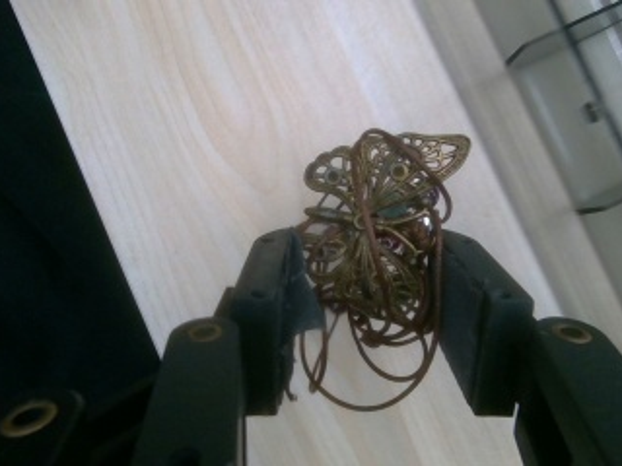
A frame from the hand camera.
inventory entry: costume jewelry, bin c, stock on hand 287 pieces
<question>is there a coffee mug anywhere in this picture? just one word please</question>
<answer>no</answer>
<question>Does the bronze filigree butterfly pendant at (381, 195) sit beyond the 5 cm mark from the camera?</question>
<answer>yes</answer>
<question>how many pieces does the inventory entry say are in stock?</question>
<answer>287 pieces</answer>
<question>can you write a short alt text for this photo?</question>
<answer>a robot gripper's dark jaws around a bronze butterfly pendant with a tangled brown cord on a pale surface.</answer>
<question>I want to know how far the surface at (300, 298) is from the camera.</question>
<answer>Around 10.2 cm.</answer>
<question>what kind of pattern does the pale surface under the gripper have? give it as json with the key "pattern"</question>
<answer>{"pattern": "wood grain"}</answer>
<question>How far off is the surface at (597, 243) from whoever took this picture?</question>
<answer>It's roughly 15.5 cm from the lens.</answer>
<question>Which has the lower depth value, the surface at (142, 255) or the surface at (381, 257)?</question>
<answer>That would be the surface at (381, 257).</answer>
